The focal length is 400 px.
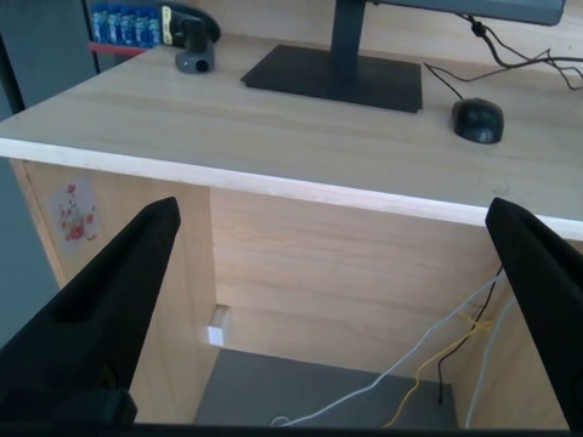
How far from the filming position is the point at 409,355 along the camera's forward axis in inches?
42.98

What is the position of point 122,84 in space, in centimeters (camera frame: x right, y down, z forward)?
(-20.3, -16.1, 48.0)

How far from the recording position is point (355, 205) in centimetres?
32.0

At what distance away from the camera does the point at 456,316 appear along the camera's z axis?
97.3 centimetres

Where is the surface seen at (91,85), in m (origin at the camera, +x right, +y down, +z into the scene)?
(-0.235, -0.157, 0.472)

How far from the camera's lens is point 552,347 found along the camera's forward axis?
93mm

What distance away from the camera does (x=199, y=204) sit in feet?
2.77

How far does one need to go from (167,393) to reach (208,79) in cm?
69.5

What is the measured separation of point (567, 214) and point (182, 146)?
1.087 ft

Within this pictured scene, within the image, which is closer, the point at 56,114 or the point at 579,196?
the point at 579,196

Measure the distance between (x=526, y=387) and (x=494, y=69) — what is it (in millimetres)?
631

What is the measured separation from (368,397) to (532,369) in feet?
1.58

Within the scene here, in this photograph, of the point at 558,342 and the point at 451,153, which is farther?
the point at 451,153

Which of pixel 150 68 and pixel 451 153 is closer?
pixel 451 153

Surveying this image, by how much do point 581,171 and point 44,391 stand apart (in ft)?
1.51

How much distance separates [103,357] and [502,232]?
115 mm

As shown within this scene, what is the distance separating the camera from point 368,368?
1.18 metres

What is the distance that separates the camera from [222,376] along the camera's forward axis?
3.758 ft

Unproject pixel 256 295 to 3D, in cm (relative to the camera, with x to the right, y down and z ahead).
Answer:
(-9.1, 20.9, 106.6)

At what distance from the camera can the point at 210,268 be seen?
998 millimetres

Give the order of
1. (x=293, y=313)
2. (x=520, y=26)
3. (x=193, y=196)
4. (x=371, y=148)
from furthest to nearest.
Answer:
(x=293, y=313) → (x=193, y=196) → (x=520, y=26) → (x=371, y=148)

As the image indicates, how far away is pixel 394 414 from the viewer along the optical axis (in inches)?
42.49

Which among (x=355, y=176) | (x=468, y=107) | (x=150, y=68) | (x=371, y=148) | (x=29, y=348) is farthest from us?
(x=150, y=68)
